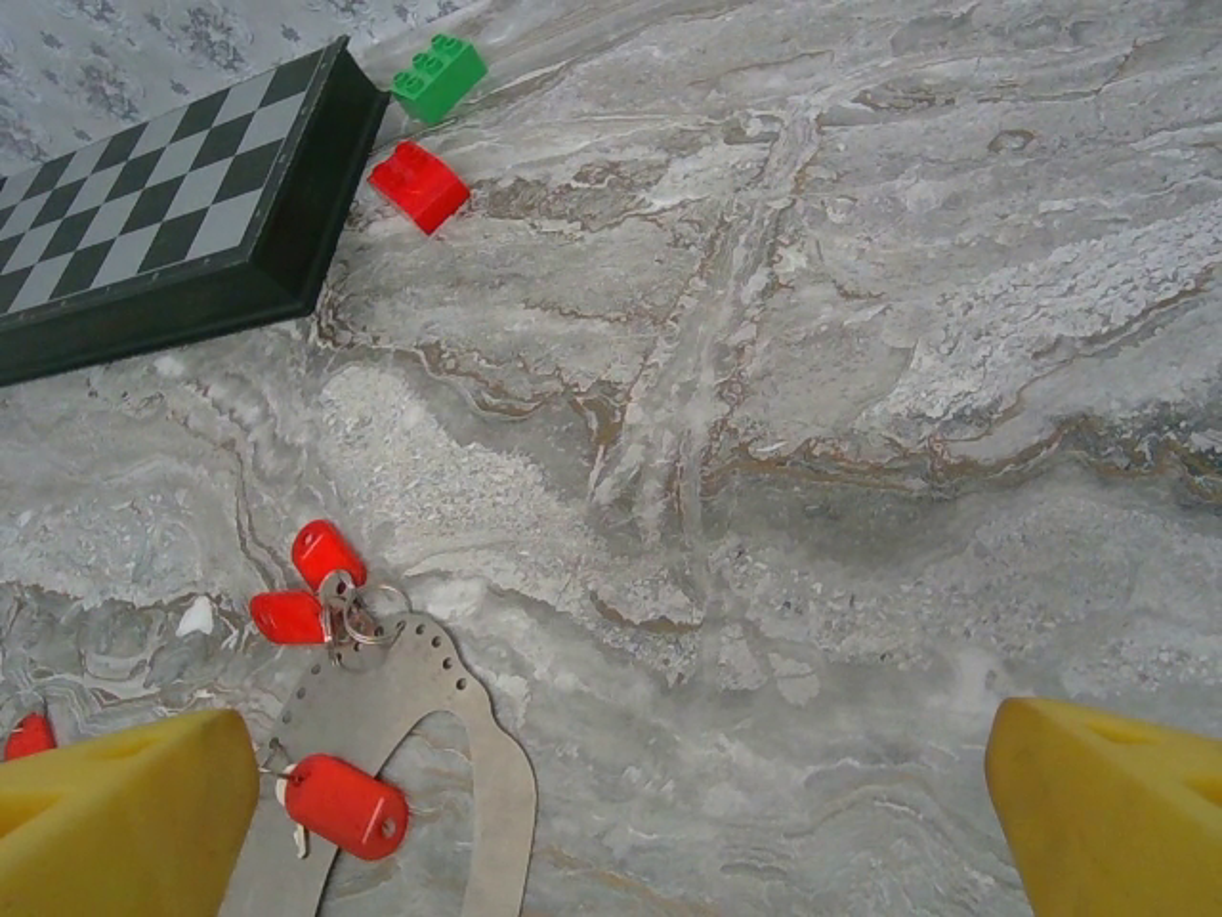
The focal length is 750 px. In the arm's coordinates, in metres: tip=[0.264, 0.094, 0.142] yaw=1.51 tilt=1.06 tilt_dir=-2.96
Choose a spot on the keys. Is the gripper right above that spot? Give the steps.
Keys: pixel (329, 551)
Spot straight below the gripper: (820, 837)
Error right in the image ≈ -0.172 m
Error up in the image ≈ 0.110 m
Image right, in the arm's axes = (cos(yaw), sin(yaw)) = (cos(1.51), sin(1.51)) = (0.061, 0.998)
Image up, in the arm's axes = (-sin(yaw), cos(yaw)) = (-0.998, 0.061)
Move = error right * image right + error up * image up = -0.172 * (0.061, 0.998) + 0.110 * (-0.998, 0.061) = (-0.120, -0.165) m
Goal = tip + move = (0.264, 0.094) + (-0.120, -0.165) = (0.144, -0.071) m
Distance to move = sqrt((-0.120)^2 + (-0.165)^2) = 0.204 m
Lined up (within 0.02 m)? 0.204 >= 0.02, so no
